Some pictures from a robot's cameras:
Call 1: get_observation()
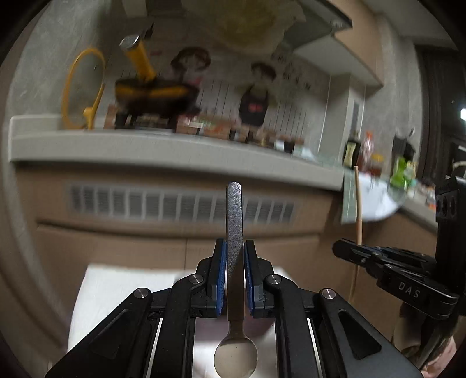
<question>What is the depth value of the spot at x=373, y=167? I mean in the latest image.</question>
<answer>0.821 m</answer>
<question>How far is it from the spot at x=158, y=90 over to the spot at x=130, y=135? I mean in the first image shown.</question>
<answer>0.226 m</answer>
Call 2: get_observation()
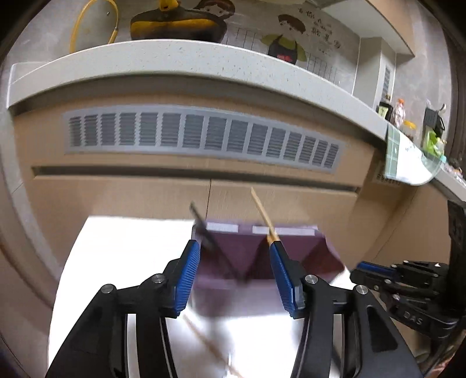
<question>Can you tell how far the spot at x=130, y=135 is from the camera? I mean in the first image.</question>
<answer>0.263 m</answer>
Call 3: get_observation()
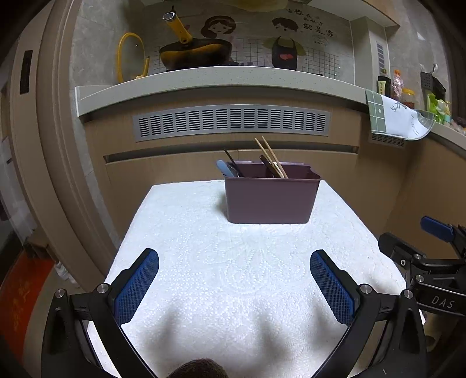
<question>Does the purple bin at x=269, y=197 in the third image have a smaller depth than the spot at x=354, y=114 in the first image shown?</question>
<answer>Yep</answer>
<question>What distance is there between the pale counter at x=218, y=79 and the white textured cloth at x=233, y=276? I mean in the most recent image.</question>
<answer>0.436 m</answer>
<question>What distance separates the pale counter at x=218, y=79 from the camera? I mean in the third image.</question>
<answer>0.380 m</answer>
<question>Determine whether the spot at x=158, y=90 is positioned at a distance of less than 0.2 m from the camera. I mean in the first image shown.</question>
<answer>Nope</answer>
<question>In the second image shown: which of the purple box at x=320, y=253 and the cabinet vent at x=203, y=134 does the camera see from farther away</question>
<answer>The cabinet vent</answer>
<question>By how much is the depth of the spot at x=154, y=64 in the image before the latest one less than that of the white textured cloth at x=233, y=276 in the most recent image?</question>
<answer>0.080 m</answer>
